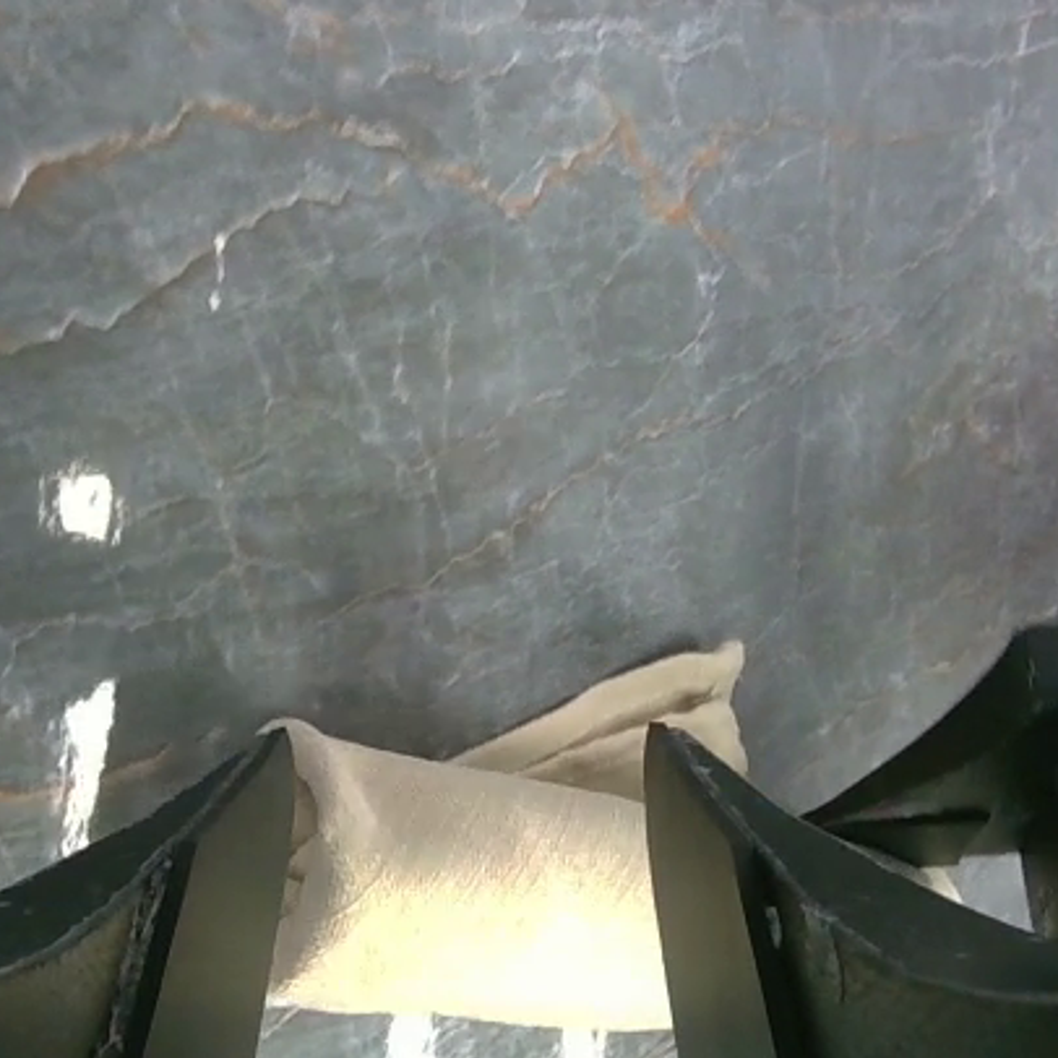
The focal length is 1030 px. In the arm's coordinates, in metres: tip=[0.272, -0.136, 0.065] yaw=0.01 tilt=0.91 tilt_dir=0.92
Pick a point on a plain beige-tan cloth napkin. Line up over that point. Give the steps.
Plain beige-tan cloth napkin: pixel (472, 887)
Where the gripper would land: (274, 676)
Gap right in the image ≈ 0.025 m
Gap up in the image ≈ -0.039 m
Image right, in the arm's axes = (cos(yaw), sin(yaw)) = (cos(0.01), sin(0.01)) = (1.000, 0.010)
Image up, in the arm's axes = (-sin(yaw), cos(yaw)) = (-0.010, 1.000)
Move = gap right × image right + gap up × image up = 0.025 × (1.000, 0.010) + (-0.039) × (-0.010, 1.000) = (0.025, -0.039) m
Goal = tip + move = (0.272, -0.136) + (0.025, -0.039) = (0.297, -0.175) m
Length of the move = √(0.025² + (-0.039)²) = 0.046 m
Lined up before moving (within 0.02 m)? 0.046 ≥ 0.02, so no
